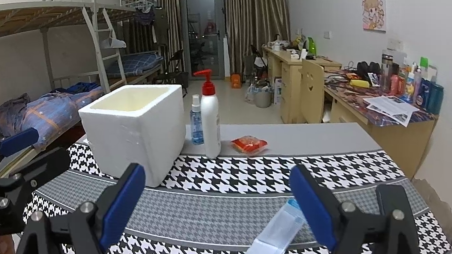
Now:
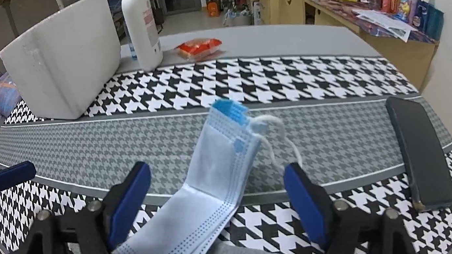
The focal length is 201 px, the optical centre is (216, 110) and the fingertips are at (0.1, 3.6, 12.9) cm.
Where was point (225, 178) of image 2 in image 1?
[285, 235]
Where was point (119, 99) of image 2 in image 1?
[192, 178]
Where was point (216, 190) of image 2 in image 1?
[276, 242]
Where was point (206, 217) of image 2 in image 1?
out of view
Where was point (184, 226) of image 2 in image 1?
out of view
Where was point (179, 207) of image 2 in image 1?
[256, 251]
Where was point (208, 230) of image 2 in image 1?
out of view
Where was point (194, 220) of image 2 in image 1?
out of view
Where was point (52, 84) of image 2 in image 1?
[143, 160]
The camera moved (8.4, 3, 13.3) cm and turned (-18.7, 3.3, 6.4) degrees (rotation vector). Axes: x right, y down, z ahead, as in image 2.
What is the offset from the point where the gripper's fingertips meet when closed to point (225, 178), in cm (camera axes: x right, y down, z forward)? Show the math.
In image 1: (285, 235)
Lens distortion: too large to triangulate
Estimated depth ≈ 12.8 cm
Right of the camera ≈ 0.6 cm
Down from the camera ≈ 4.5 cm
Offset = (right, down, depth) − fingertips = (0.6, 4.5, 12.8) − (0.1, 3.6, 12.9) = (0.5, 0.9, -0.1) cm
If I closed now, would that point be between the fingertips? yes
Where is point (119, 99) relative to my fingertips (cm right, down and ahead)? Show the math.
In image 1: (192, 178)
Lens distortion: too large to triangulate
Estimated depth ≈ 28.1 cm
Right of the camera ≈ -14.9 cm
Down from the camera ≈ -1.7 cm
Offset = (right, down, depth) − fingertips = (-14.9, -1.7, 28.1) − (0.1, 3.6, 12.9) = (-15.0, -5.3, 15.2) cm
If I closed now, would that point be between the fingertips? no
